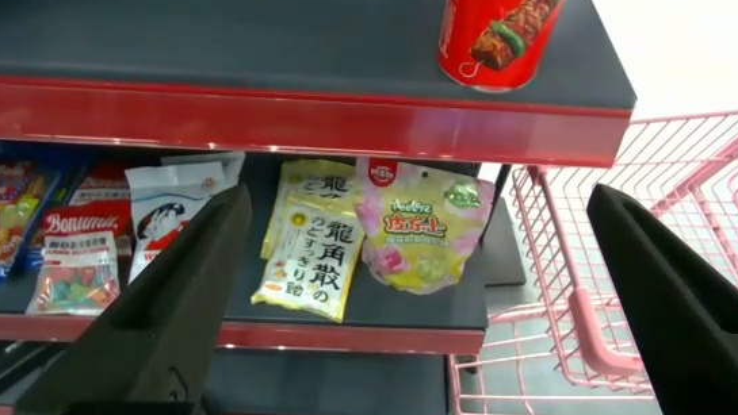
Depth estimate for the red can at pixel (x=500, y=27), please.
24 cm.
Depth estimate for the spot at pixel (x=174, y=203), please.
68 cm.
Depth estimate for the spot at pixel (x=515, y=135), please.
28 cm.
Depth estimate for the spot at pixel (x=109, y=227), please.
65 cm.
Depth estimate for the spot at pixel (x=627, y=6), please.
209 cm.
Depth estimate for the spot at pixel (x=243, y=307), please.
63 cm.
